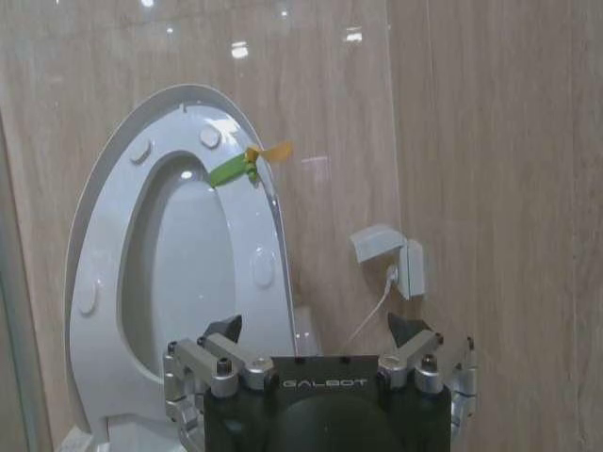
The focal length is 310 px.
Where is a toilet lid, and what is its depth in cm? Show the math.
Pixel: (202, 245)
Edge pixels: (66, 265), (283, 241)
Span in the image = sqrt((283 - 66)^2 + (265 - 241)^2) = 218 px
Actual span ≈ 38.1 cm
Distance from the camera = focal length * actual span / span in the image = 310 * 38.1 / 218 = 54.2 cm
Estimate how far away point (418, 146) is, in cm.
68.8
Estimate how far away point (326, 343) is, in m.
0.877
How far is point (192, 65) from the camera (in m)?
0.824
